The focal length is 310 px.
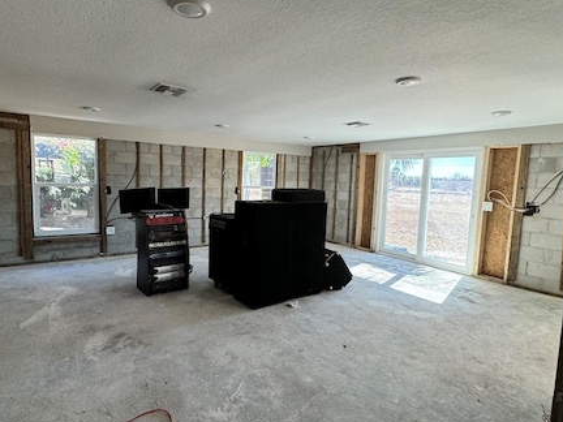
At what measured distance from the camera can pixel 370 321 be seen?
3.43m

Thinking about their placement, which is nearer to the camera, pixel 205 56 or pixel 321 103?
pixel 205 56

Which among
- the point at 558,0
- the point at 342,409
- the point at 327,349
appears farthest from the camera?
the point at 327,349

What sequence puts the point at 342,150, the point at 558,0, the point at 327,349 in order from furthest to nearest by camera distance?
the point at 342,150 → the point at 327,349 → the point at 558,0

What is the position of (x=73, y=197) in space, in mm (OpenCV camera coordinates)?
(-3570, -233, 5110)

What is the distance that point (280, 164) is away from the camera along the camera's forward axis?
297 inches

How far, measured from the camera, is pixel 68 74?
2681 millimetres

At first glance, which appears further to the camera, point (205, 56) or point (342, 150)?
point (342, 150)

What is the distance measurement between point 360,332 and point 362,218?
167 inches

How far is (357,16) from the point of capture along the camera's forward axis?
172cm

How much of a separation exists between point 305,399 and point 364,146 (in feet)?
18.5

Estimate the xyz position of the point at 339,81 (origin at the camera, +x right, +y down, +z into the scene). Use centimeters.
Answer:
(50, -115, 283)

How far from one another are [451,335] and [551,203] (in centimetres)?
285

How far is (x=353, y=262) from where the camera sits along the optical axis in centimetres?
596

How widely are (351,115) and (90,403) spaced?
401 centimetres

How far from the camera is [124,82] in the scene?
114 inches

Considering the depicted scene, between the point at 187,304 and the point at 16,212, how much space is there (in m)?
3.35

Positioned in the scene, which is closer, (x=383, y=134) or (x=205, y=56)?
(x=205, y=56)

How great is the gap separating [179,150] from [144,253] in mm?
2826

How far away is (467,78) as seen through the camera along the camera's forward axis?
8.95ft

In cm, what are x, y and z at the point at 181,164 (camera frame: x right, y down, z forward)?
(-201, -92, 608)

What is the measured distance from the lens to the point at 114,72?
2609 mm

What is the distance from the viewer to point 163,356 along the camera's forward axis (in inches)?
98.4
